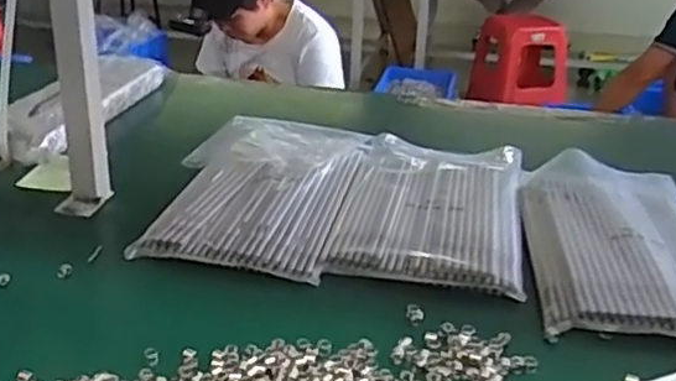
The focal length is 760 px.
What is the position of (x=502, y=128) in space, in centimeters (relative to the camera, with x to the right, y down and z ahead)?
(24.2, -9.2, 112.5)

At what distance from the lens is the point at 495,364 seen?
588 millimetres

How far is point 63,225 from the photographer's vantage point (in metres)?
0.777

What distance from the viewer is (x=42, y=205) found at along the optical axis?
820 mm

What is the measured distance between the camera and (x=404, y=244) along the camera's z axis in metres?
0.742

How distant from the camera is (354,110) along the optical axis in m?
1.164

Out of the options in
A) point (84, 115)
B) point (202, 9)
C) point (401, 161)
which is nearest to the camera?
point (84, 115)

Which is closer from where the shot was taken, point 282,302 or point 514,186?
point 282,302

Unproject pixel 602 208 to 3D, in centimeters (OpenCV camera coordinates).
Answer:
(28.0, 1.9, 80.9)

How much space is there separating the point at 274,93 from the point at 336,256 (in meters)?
0.534

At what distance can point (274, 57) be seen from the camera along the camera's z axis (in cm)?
204.7

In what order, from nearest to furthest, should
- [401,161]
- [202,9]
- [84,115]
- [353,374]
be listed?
[353,374]
[84,115]
[401,161]
[202,9]

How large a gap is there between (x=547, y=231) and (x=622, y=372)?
0.208 meters

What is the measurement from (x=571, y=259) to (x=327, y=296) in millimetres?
232

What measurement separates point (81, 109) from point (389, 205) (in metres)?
0.340

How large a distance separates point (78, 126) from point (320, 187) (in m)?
0.266

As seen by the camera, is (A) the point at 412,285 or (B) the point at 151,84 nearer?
(A) the point at 412,285

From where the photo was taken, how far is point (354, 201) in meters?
0.814

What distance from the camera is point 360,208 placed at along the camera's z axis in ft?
2.629

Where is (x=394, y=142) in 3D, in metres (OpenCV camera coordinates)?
(0.073, -0.062, 0.992)

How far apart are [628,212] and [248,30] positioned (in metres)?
1.291

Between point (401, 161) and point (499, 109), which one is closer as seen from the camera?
point (401, 161)

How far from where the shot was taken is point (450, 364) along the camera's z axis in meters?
0.584
